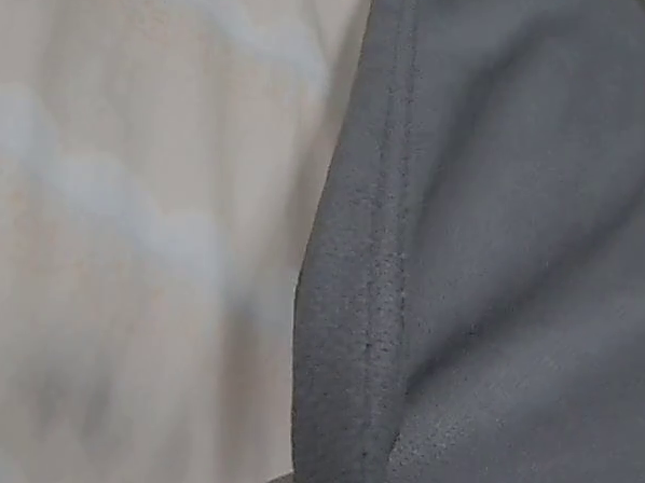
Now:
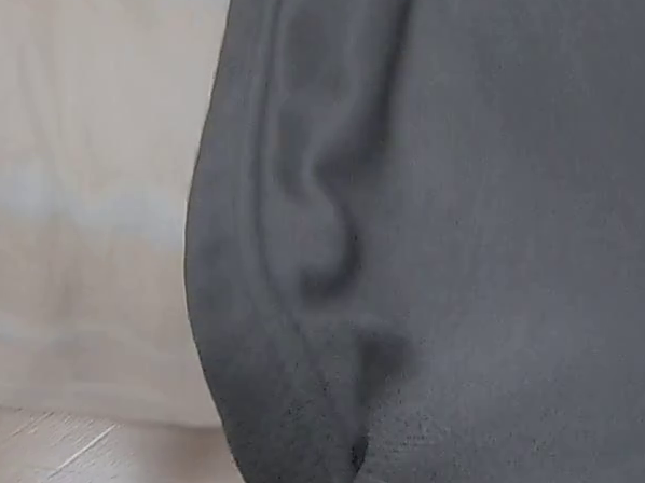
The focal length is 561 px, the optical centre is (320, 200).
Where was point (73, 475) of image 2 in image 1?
out of view
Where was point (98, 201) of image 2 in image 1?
out of view
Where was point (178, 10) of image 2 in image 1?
[84, 253]
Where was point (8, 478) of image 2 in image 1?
out of view
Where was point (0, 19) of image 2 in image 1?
out of view
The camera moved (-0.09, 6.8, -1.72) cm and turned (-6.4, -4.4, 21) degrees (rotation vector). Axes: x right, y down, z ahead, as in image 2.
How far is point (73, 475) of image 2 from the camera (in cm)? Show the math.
Same point in image 1: out of view, so can't triangulate
Estimated depth: about 43.5 cm
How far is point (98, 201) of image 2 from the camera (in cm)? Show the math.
Same point in image 1: out of view, so can't triangulate
Estimated depth: about 13.8 cm
